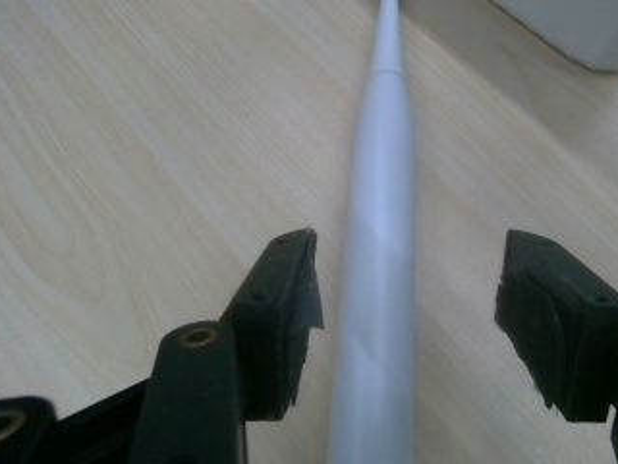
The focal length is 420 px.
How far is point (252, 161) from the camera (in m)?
0.18
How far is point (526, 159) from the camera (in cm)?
17.5
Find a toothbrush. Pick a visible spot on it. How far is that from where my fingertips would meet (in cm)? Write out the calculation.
Where the fingertips would meet: at (403, 256), depth ~ 11.2 cm
Toothbrush: at (371, 403), depth ~ 11.3 cm
Ahead = object depth - fingertip depth = 11.3 - 11.2 = 0.1 cm
Right of the fingertips ~ -0.8 cm
Down from the fingertips ~ 4.0 cm
Straight-line distance = sqrt(ahead**2 + right**2 + down**2) = sqrt(0.1**2 + (-0.8)**2 + 4.0**2) = 4.1 cm
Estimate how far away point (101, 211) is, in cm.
16.8
